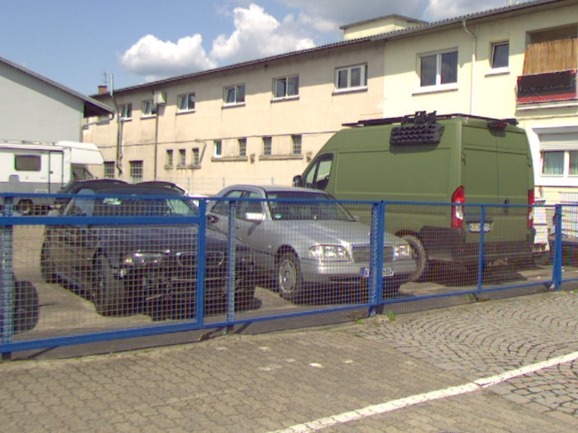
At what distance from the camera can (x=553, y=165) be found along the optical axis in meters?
21.5

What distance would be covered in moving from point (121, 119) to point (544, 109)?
29.7m

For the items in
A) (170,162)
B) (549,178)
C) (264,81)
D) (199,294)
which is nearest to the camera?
(199,294)

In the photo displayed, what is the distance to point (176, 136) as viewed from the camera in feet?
127

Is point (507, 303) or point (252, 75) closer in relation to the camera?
point (507, 303)

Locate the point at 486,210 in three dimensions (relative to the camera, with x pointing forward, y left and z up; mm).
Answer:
(8922, -2578, 72)

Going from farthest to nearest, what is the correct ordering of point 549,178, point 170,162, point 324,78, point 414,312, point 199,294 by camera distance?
1. point 170,162
2. point 324,78
3. point 549,178
4. point 414,312
5. point 199,294

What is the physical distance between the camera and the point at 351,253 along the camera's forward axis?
747cm

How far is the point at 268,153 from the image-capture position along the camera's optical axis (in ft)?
106

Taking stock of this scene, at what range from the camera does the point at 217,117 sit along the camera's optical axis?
117 ft

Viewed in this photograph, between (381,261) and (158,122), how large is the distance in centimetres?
3434

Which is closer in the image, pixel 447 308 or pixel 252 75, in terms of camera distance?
pixel 447 308

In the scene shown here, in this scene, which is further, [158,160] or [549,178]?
[158,160]

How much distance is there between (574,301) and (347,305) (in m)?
3.23

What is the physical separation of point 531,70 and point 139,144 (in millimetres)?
26766

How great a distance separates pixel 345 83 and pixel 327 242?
77.5 ft

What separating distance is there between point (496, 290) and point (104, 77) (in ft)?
173

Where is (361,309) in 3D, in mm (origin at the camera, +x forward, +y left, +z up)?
(8104, -857, -1052)

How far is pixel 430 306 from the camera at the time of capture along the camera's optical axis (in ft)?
27.8

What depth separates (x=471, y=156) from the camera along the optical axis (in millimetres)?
10205

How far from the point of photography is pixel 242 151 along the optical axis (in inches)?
1342

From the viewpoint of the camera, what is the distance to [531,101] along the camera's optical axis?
21471 mm

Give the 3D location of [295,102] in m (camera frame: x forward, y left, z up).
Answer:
(30.74, -0.29, 4.95)
